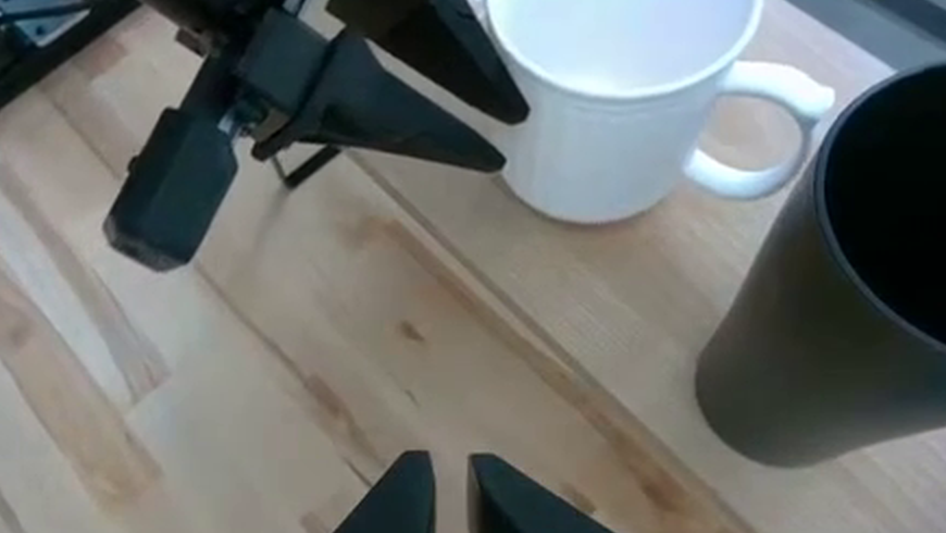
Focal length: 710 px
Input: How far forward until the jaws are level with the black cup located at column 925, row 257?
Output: 10.5 cm
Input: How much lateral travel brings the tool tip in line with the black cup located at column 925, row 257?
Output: Right by 14.1 cm
